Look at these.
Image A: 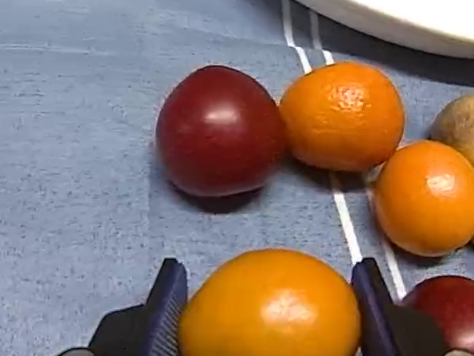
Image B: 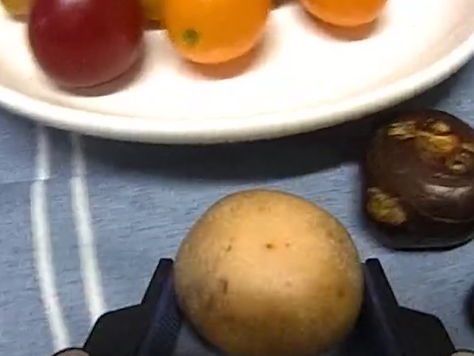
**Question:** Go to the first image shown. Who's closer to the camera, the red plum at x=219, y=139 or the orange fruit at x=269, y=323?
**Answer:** Should be the orange fruit.

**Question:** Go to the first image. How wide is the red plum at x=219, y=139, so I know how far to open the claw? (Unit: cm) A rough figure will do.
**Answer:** Close to 4 cm.

